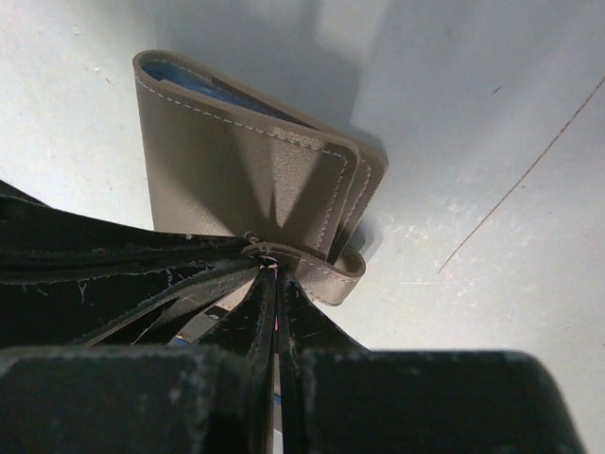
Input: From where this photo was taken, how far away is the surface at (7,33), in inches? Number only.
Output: 5.9
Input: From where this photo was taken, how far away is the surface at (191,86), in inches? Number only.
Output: 4.7
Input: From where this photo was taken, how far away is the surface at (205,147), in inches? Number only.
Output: 4.6
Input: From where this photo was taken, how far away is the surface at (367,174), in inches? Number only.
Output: 4.6
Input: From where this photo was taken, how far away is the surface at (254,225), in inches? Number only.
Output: 5.3
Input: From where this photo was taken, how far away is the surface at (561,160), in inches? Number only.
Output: 3.8
